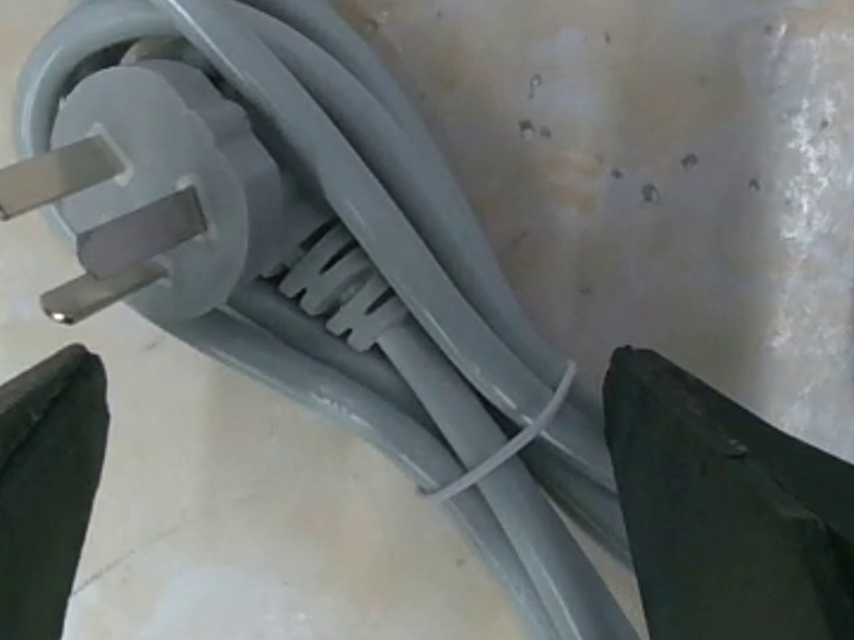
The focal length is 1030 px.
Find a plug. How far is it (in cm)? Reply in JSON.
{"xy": [167, 196], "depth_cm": 13.1}
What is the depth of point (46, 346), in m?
0.18
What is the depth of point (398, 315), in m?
0.15
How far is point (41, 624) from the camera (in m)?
0.12
